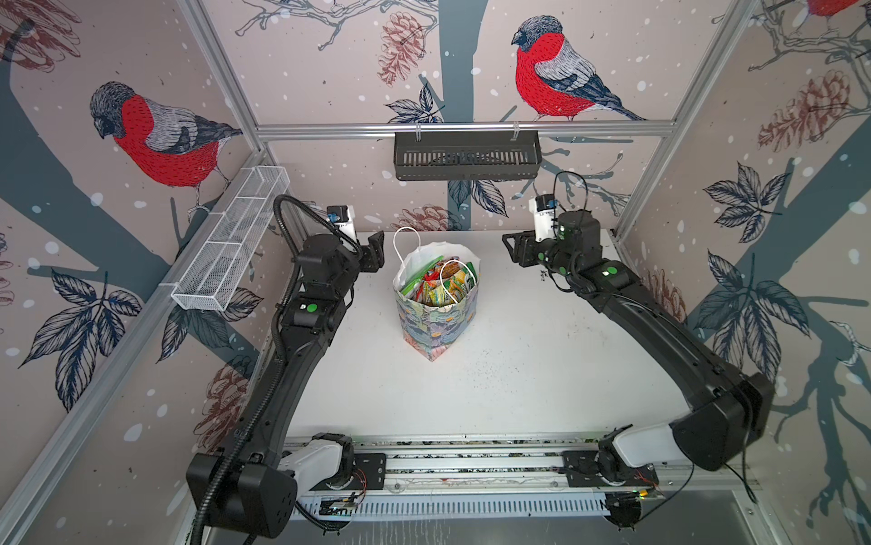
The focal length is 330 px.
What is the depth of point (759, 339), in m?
0.700
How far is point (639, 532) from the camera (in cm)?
68.2
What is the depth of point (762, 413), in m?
0.423
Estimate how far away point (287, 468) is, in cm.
46.9
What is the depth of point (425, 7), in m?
0.755
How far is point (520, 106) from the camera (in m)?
0.927
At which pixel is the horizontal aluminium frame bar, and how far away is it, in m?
(398, 131), 0.932 m
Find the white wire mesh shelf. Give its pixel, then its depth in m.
(208, 283), 0.710 m
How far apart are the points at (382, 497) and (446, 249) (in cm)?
58.7
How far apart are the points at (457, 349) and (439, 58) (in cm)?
77.2
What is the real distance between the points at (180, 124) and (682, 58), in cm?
119.1
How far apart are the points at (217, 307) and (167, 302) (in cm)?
8.4
